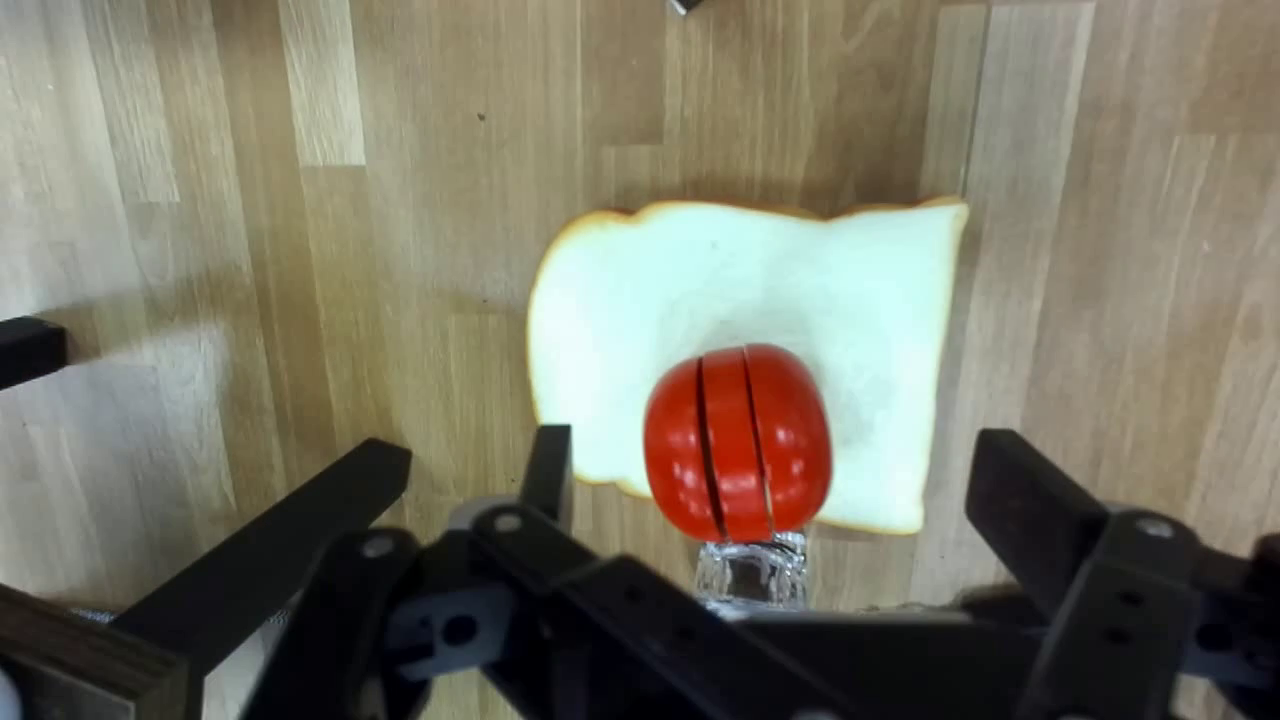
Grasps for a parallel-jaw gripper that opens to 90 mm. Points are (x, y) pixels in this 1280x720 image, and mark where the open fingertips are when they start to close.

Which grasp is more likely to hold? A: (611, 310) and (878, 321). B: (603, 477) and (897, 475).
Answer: B

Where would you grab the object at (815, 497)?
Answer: [[617, 424], [874, 432]]

